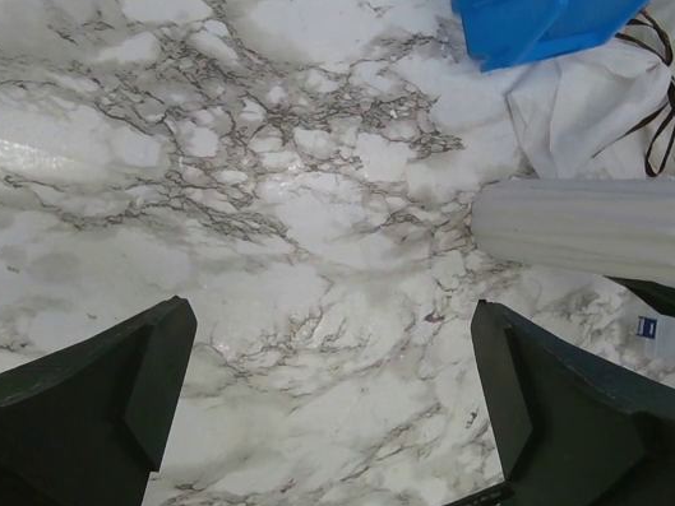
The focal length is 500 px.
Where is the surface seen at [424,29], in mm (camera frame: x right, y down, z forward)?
(79, -203, 448)

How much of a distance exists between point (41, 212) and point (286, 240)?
168 millimetres

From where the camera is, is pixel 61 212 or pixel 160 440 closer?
pixel 160 440

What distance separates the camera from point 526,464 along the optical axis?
4.31 inches

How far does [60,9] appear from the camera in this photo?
0.307m

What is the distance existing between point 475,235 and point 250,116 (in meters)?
0.258

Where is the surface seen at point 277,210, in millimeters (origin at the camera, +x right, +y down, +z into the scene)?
(-47, -33, 395)

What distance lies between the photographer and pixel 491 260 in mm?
526

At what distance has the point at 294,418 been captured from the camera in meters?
0.423

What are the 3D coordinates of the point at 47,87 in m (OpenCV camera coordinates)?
(-0.177, -0.101, 0.308)

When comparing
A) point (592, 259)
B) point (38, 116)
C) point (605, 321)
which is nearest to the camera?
point (38, 116)

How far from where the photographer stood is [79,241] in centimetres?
32.6

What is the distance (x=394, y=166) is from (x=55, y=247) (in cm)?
27.4

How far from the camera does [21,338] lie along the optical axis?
12.44 inches

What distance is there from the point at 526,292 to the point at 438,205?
0.169 metres

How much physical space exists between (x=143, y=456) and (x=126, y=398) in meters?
0.019

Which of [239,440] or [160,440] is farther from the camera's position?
[239,440]

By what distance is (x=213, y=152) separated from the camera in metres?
0.364

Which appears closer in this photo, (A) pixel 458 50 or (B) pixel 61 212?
(B) pixel 61 212

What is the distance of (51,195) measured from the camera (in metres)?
0.316

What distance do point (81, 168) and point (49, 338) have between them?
110mm

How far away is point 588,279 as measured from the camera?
623 millimetres

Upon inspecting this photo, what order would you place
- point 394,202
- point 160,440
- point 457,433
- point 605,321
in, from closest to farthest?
point 160,440
point 394,202
point 457,433
point 605,321
